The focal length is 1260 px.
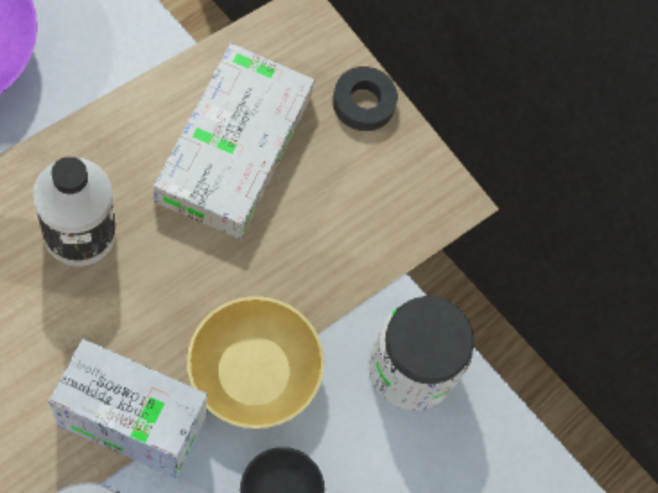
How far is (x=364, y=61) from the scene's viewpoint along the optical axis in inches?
52.32

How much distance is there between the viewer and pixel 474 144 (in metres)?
1.633

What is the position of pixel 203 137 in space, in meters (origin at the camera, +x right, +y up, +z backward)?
(-0.121, 0.106, -1.232)

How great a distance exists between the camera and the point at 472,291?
6.240 ft

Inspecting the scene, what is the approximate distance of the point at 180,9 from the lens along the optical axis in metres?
2.022

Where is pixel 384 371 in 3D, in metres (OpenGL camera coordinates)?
(0.050, -0.113, -1.143)

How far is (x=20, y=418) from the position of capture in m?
1.153

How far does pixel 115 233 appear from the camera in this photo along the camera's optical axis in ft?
4.011

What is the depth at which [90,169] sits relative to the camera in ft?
3.698

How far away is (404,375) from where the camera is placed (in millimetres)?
1118

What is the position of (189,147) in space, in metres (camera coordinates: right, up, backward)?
(-0.135, 0.095, -1.226)

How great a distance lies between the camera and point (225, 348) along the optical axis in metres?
1.192
